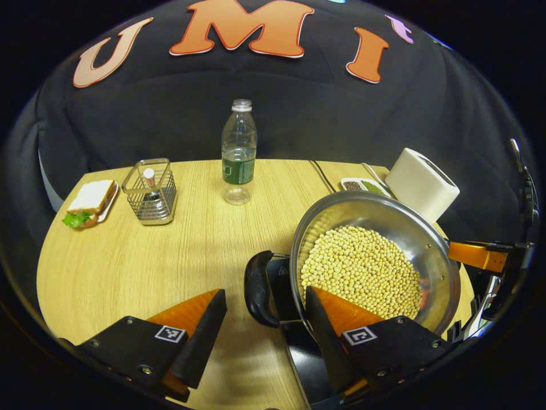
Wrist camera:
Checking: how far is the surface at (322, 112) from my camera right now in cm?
About 43.6 cm.
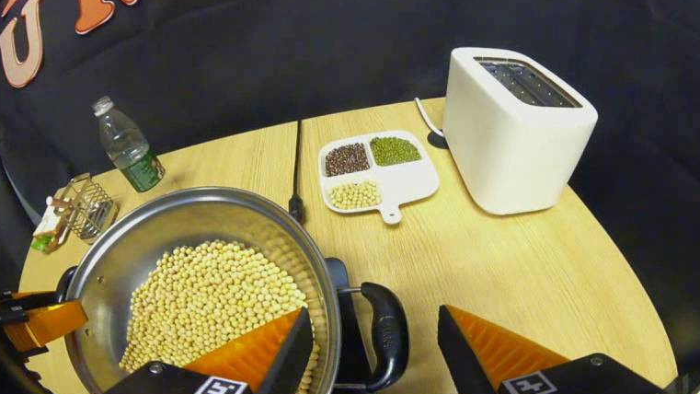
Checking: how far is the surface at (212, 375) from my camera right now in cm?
About 8.2 cm.
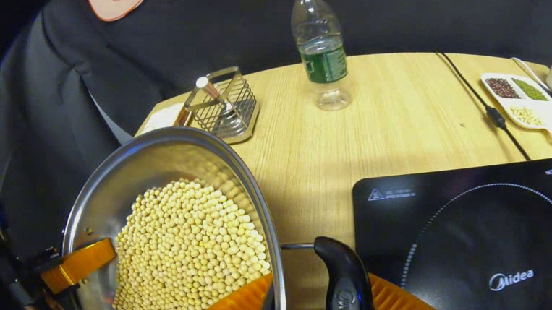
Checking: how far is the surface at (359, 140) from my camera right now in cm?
About 29.8 cm.
